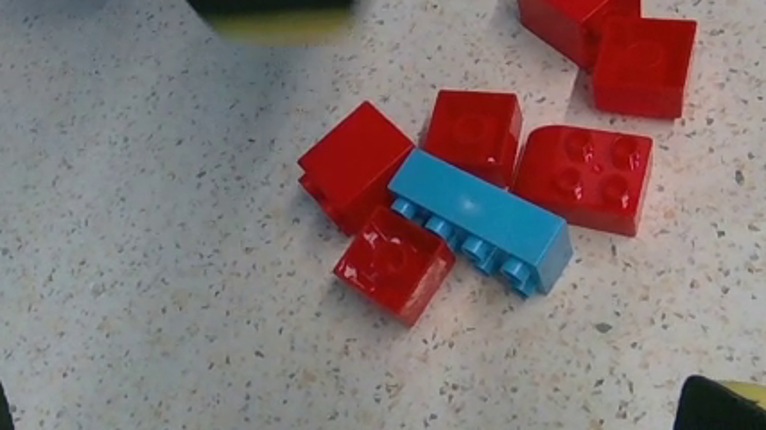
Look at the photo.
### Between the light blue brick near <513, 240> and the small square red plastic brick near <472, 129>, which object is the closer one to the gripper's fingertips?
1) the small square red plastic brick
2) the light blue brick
2

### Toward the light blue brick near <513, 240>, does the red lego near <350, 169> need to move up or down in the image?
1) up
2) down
2

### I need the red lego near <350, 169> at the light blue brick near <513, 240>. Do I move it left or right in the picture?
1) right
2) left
1

